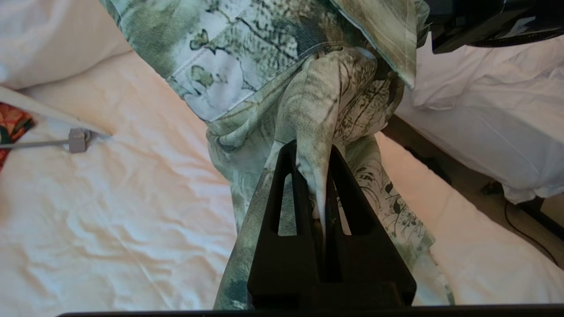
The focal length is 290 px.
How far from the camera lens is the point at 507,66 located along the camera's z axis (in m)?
0.867

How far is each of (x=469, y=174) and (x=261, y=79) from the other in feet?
4.480

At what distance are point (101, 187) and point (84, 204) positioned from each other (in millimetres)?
39

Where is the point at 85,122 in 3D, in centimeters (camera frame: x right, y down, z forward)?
(-39.7, -8.0, 56.7)

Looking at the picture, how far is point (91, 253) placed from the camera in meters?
0.446

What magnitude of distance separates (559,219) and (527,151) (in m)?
0.563

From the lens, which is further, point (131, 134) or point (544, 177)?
point (544, 177)

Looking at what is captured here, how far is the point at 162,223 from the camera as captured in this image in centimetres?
48.9

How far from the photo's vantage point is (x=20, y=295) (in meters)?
0.400

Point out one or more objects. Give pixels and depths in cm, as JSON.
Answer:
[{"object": "grey clip", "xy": [79, 140], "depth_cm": 56.4}]

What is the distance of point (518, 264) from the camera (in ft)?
1.667

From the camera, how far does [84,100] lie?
24.88 inches

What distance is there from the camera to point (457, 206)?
22.34 inches

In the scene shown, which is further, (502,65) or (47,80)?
(502,65)

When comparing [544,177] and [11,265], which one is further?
[544,177]

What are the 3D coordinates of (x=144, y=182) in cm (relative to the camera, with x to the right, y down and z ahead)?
(-26.0, 3.9, 53.1)

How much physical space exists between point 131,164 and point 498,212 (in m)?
1.376

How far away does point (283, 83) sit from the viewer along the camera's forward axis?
12.6cm
